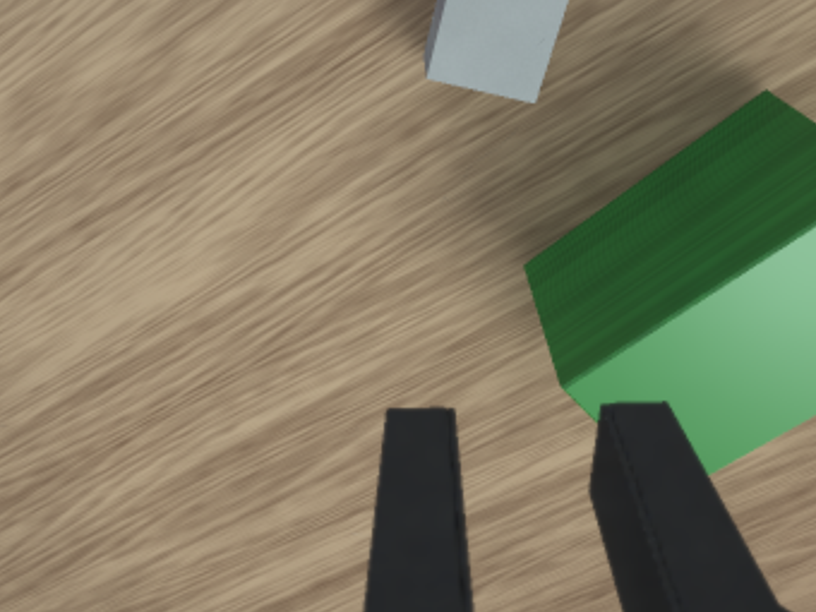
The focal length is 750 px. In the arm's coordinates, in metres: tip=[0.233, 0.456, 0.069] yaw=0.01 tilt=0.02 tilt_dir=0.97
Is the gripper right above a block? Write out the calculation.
Block: at (495, 25)
Where the gripper would land: (455, 127)
Offset right in the picture ≈ 0.008 m
Offset up in the picture ≈ 0.037 m
Picture right, in the arm's axes = (cos(yaw), sin(yaw)) = (cos(0.01), sin(0.01)) = (1.000, 0.010)
Picture up, in the arm's axes = (-sin(yaw), cos(yaw)) = (-0.010, 1.000)
Move = offset right · picture right + offset up · picture up = 0.008 · (1.000, 0.010) + 0.037 · (-0.010, 1.000) = (0.008, 0.037) m
Goal = tip + move = (0.233, 0.456) + (0.008, 0.037) = (0.241, 0.493) m
Distance to move = √(0.008² + 0.037²) = 0.038 m
Lined up (within 0.02 m)? 0.038 ≥ 0.02, so no
